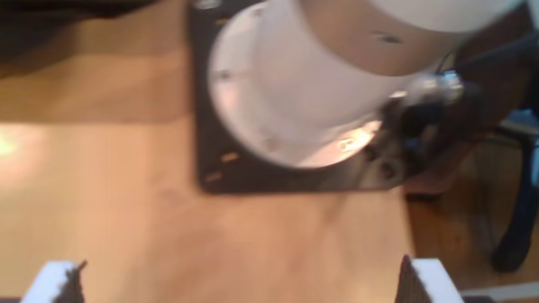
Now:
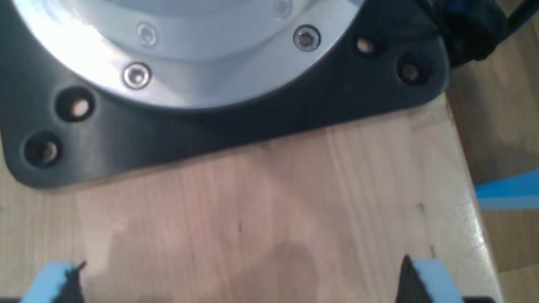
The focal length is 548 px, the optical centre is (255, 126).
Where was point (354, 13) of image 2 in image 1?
[368, 138]
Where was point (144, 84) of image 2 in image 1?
[274, 149]
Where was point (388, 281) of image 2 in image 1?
[367, 272]
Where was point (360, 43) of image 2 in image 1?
[367, 152]
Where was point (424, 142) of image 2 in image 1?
[389, 207]
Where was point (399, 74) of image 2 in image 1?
[381, 171]
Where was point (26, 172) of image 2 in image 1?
[204, 182]
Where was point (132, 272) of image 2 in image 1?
[245, 245]
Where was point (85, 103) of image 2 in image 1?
[235, 154]
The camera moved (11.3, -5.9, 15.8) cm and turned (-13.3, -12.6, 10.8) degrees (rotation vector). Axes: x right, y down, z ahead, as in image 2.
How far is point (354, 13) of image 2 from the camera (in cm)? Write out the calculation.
Same point in image 1: (368, 138)
Lens distortion: small
With the camera's turn undone = (368, 138) rotated by (13.3, 12.6, -10.8) degrees = (494, -31)
Shift in x = 494 - 354 = 140 px
Pixels from centre = 494 - 255 = 239 px
Depth = (focal length * move right - pixels from centre * move ahead) / shift = (548 * 11.3 - 239 * 15.8) / 140 = (6192.4 - 3776.2) / 140 = 2416.2 / 140 = 17.3 cm
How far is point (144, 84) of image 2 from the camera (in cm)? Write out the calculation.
Same point in image 1: (274, 149)
Lens distortion: small
With the camera's turn undone = (274, 149) rotated by (13.3, 12.6, -10.8) degrees = (391, 3)
Shift in x = 391 - 144 = 247 px
Pixels from centre = 391 - 255 = 136 px
Depth = (focal length * move right - pixels from centre * move ahead) / shift = (548 * 11.3 - 136 * 15.8) / 247 = (6192.4 - 2148.8) / 247 = 4043.6 / 247 = 16.4 cm
